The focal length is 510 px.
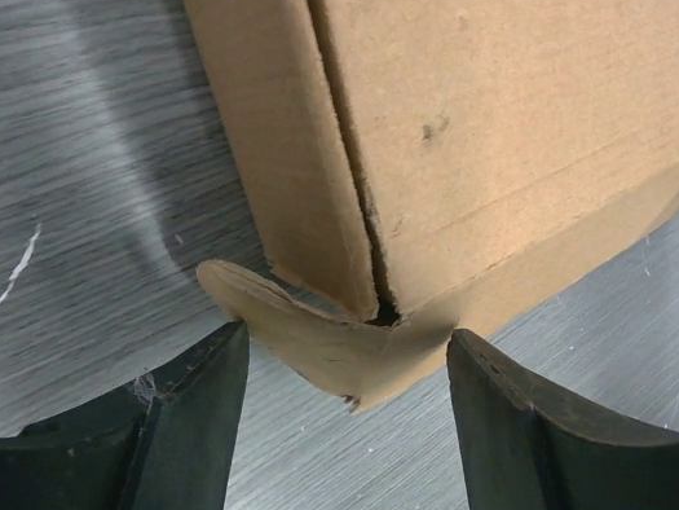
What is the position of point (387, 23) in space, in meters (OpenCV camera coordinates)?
(0.010, -0.046, 0.101)

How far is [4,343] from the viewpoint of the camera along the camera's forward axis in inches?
5.25

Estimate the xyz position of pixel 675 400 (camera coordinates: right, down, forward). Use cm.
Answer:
(25.0, 10.8, 36.3)

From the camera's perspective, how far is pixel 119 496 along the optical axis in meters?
0.068

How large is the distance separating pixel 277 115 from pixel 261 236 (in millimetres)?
52

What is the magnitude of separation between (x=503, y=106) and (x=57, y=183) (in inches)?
4.52

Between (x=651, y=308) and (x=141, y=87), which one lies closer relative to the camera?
(x=141, y=87)

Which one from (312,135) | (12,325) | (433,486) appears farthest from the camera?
(433,486)

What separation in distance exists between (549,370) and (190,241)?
0.671 ft

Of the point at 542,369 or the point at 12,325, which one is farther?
the point at 542,369

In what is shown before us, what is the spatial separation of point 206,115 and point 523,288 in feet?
0.361

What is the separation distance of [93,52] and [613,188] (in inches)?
5.94

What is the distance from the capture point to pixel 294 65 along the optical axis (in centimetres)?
10.1

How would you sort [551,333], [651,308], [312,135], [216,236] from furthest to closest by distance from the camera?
[651,308] → [551,333] → [216,236] → [312,135]

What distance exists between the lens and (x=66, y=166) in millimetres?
134

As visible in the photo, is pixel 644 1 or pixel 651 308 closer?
pixel 644 1

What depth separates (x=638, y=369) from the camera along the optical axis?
1.054 ft

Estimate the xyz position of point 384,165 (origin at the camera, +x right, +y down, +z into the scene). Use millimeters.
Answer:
(9, -19, 106)

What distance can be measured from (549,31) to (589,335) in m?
0.205

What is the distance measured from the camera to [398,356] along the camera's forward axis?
0.133 m

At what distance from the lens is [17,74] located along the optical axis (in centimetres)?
12.5

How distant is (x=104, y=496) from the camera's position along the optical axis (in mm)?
64

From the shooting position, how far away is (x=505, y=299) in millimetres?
154
